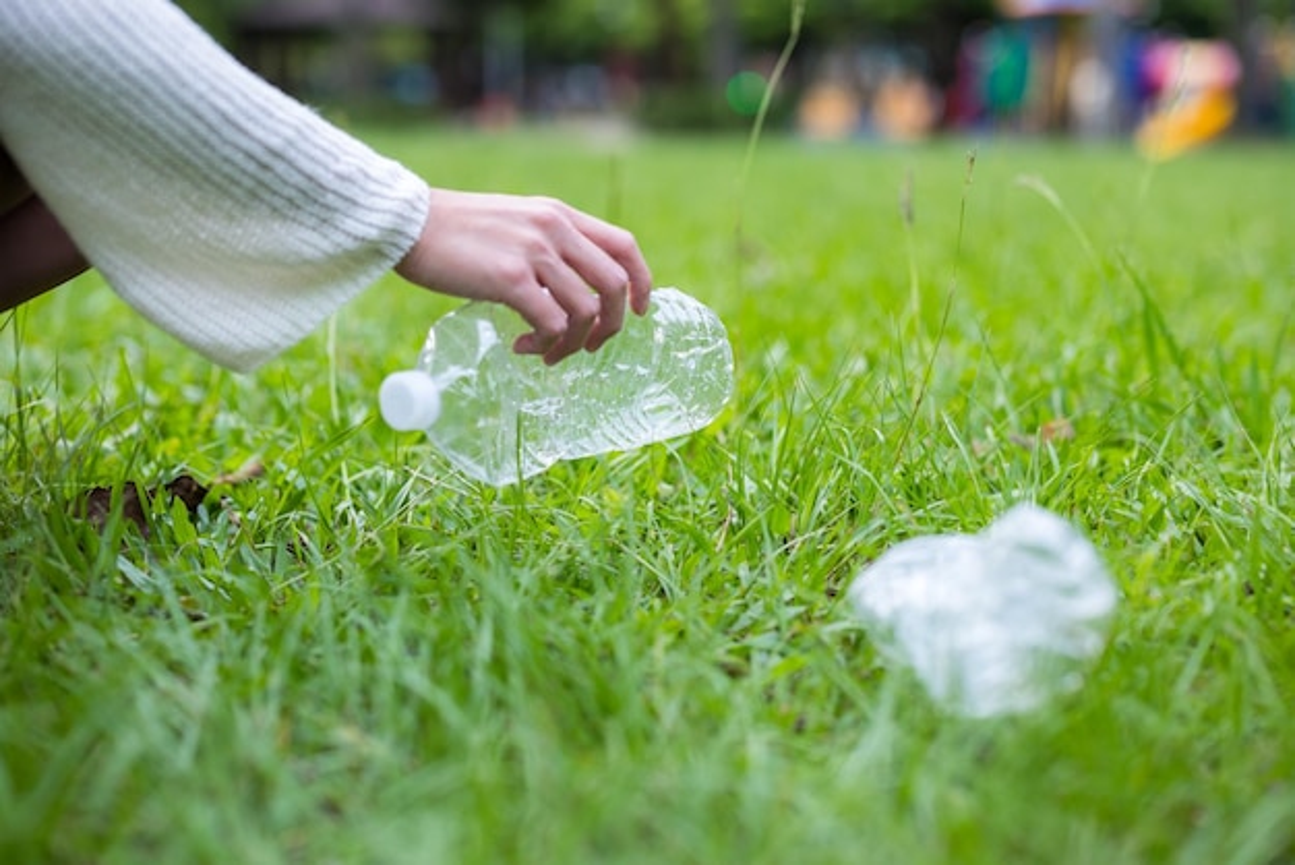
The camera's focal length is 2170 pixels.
Prompt: So how far away from us is the clear plastic bottle at (565, 396) in this picture, in cm? Spell it out.
Response: One hundred twenty-nine centimetres

Prompt: Can you estimate how long the clear plastic bottle at (565, 396) is, in cm? Spell it out.
Response: Twenty centimetres

Prompt: How far should the jaws open to grab the clear plastic bottle at (565, 396), in cm? Spell it out.
Response: Nine centimetres

